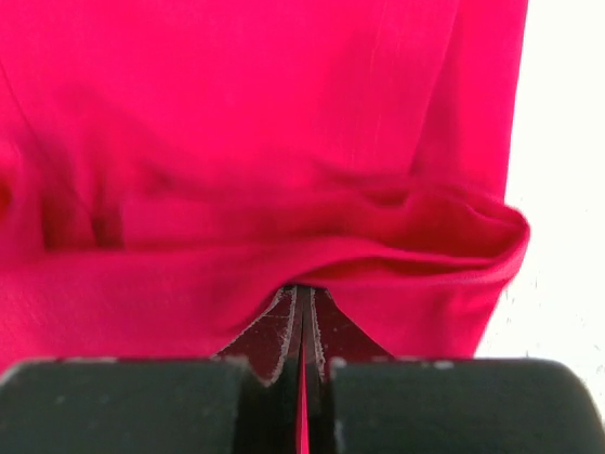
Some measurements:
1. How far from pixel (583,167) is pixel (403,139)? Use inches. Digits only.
3.6
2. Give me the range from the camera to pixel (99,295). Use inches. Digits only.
5.7
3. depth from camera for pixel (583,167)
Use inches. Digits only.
7.1
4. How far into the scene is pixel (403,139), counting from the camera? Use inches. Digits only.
6.0
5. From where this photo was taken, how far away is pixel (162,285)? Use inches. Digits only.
5.7
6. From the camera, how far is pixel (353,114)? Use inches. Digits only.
5.8
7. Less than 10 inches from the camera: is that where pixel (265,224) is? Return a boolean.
True
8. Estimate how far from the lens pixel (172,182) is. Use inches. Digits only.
5.7
